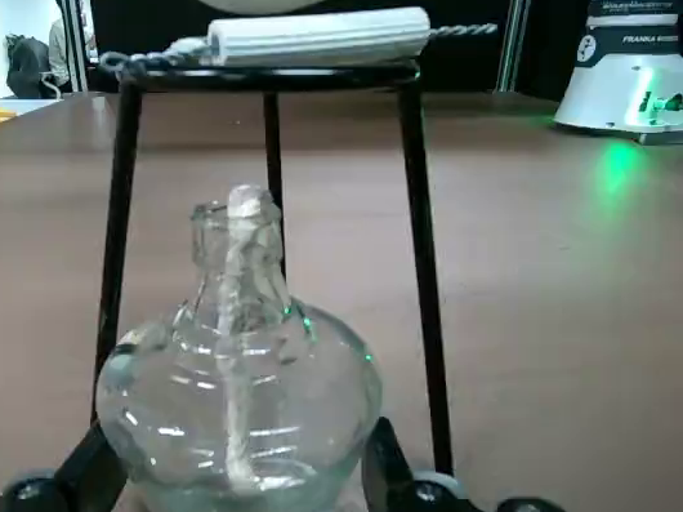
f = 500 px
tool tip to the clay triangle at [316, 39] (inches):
4
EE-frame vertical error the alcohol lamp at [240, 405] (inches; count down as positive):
-1
